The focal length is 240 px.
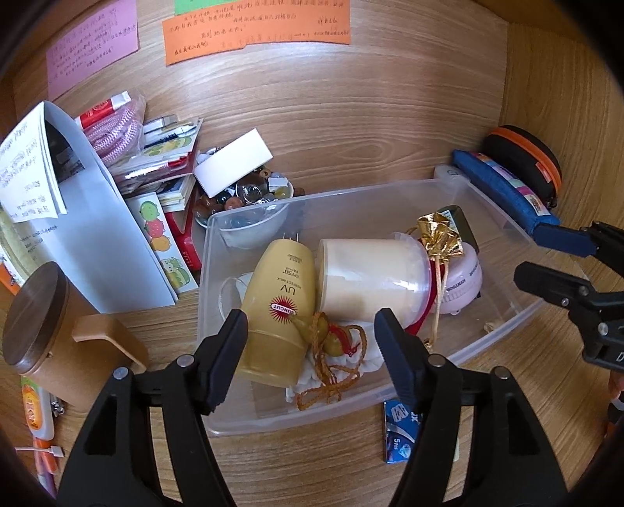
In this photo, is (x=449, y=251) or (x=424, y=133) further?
(x=424, y=133)

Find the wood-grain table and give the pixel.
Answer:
(332,464)

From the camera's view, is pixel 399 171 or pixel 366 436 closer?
pixel 366 436

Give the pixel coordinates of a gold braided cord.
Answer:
(332, 374)

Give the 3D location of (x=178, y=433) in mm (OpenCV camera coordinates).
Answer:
(-35, 47, 41)

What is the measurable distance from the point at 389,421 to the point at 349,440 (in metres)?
0.030

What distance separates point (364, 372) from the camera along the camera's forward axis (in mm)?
158

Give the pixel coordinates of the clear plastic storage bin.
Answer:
(250, 410)

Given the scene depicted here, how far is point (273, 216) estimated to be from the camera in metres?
0.202

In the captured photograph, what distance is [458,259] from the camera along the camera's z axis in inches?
5.84

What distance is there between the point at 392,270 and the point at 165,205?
179 millimetres

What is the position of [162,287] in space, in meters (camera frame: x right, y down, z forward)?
(-0.142, 0.034, 0.195)

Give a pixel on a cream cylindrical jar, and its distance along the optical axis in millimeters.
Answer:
[371,281], 135 millimeters

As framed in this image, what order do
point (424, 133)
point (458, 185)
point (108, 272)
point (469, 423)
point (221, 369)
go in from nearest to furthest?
1. point (221, 369)
2. point (469, 423)
3. point (108, 272)
4. point (458, 185)
5. point (424, 133)

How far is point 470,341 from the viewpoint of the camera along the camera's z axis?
164mm

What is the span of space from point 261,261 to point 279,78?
20.5 cm

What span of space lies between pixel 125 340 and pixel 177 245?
0.106m

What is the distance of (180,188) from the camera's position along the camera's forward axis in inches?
6.78

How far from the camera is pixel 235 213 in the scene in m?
0.188

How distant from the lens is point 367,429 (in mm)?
128

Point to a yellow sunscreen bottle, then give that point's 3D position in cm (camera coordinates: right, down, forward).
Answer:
(279,308), at (-1.9, 3.3, 13.8)

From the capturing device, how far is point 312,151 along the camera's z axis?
0.284m
